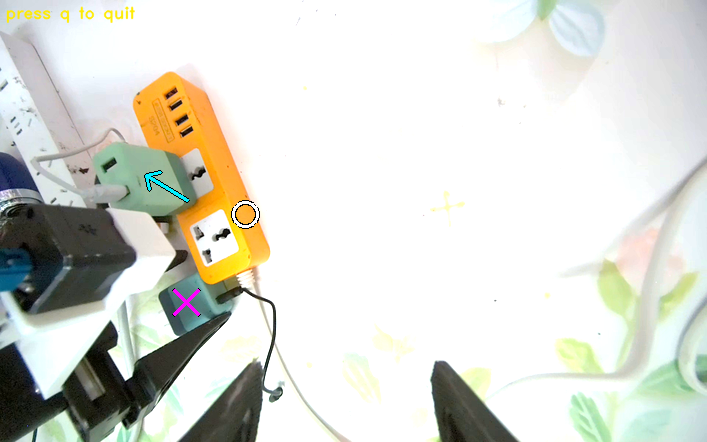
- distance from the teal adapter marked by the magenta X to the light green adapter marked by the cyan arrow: 103 mm
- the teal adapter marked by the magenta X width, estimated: 38 mm
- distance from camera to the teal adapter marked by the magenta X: 211 mm
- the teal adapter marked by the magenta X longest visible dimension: 56 mm
